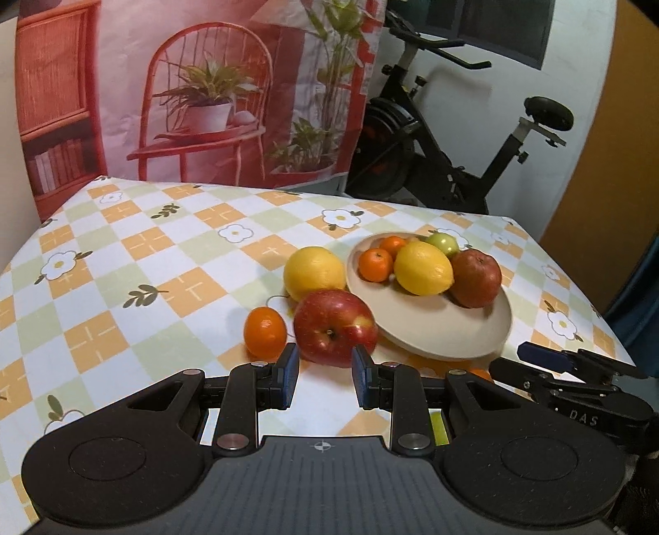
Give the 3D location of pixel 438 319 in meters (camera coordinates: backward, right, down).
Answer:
(-0.304, 0.119, 0.043)

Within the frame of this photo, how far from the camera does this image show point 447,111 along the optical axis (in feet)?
4.163

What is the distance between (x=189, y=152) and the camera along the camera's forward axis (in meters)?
0.767

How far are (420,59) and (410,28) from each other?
24.6 centimetres

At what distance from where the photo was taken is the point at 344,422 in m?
0.211

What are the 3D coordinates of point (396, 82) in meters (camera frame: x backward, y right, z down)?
(-1.120, 0.317, -0.850)

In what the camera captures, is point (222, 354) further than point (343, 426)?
Yes

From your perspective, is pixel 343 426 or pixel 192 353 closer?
pixel 343 426

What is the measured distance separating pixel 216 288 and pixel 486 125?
1420 mm

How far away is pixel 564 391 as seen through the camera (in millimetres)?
145

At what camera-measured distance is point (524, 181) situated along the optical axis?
115.8 centimetres

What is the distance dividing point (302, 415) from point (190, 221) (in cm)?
29.4

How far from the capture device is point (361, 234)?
16.41 inches

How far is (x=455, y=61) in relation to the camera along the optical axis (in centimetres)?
105.4

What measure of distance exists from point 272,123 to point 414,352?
0.919 meters

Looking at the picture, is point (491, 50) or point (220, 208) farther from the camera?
point (491, 50)

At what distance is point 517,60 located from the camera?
0.936 metres

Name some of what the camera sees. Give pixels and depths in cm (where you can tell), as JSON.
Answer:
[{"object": "dark red apple", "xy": [476, 278], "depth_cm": 29.9}, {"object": "printed backdrop", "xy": [206, 82], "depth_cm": 67.1}, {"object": "green fruit", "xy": [443, 244]}, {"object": "beige bowl", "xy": [445, 329], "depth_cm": 29.6}]
